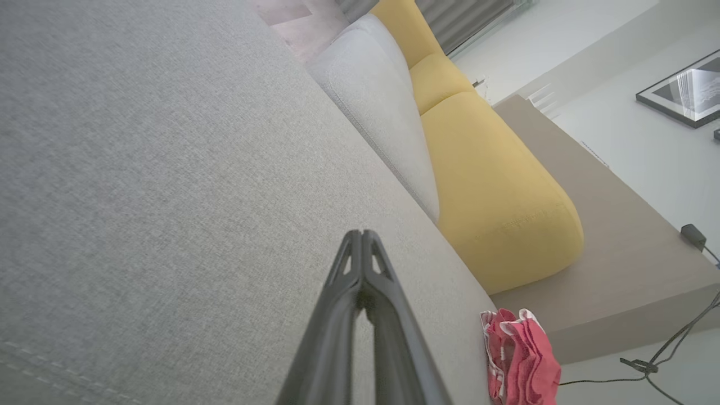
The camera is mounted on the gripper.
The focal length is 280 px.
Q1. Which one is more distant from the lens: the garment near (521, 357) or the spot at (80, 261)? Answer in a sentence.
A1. Between the garment near (521, 357) and the spot at (80, 261), the one lying at greater depth is the garment near (521, 357).

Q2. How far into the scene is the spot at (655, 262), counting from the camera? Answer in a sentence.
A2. In camera coordinates, the spot at (655, 262) has a depth of 74.5 cm.

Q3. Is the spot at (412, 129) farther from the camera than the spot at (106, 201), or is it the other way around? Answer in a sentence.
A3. Seen from the camera, of the spot at (412, 129) and the spot at (106, 201) the further one is the spot at (412, 129).

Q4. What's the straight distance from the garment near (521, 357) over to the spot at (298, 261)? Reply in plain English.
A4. Straight-line distance, the garment near (521, 357) to the spot at (298, 261): 39.0 cm.

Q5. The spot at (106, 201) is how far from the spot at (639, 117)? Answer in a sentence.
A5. The vector from the spot at (639, 117) to the spot at (106, 201) has a length of 206.2 cm.

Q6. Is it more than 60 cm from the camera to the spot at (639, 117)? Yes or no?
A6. yes

